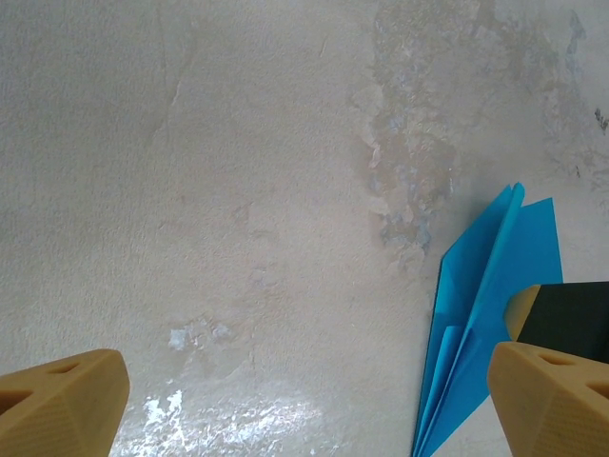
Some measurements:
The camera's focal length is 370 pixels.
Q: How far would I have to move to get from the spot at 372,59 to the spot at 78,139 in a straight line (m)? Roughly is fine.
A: About 0.16 meters
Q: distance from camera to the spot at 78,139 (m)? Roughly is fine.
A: About 0.14 meters
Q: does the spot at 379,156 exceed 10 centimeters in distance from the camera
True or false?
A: True
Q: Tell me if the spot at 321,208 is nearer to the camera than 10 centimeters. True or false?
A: False
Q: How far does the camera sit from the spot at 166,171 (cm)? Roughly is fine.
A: About 16 centimeters
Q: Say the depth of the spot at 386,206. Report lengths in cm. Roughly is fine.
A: About 22 centimeters
